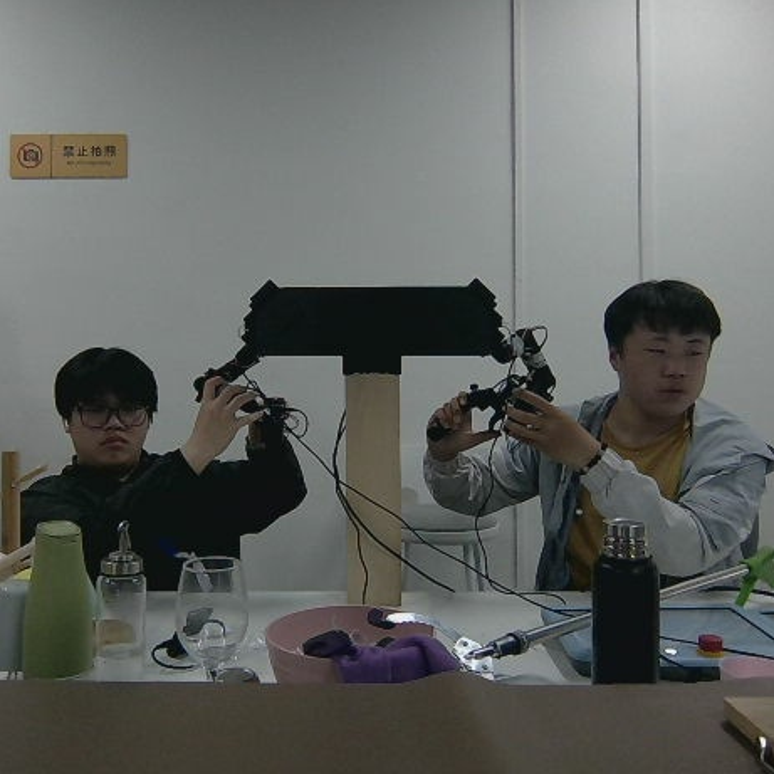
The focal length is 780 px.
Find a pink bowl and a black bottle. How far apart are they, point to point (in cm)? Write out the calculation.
Pink bowl: at (311, 669), depth ≈ 81.2 cm
Black bottle: at (625, 571), depth ≈ 84.2 cm
Offset in the image plane ≈ 35.1 cm
Depth offset = 84.2 - 81.2 = 3.0 cm
Total distance = sqrt(offset in the image plane^2 + depth offset^2) = sqrt(35.1^2 + 3.0^2) = 35.2 cm
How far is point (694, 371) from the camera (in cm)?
141.7
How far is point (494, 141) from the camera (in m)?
2.607
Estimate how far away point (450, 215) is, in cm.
261.2
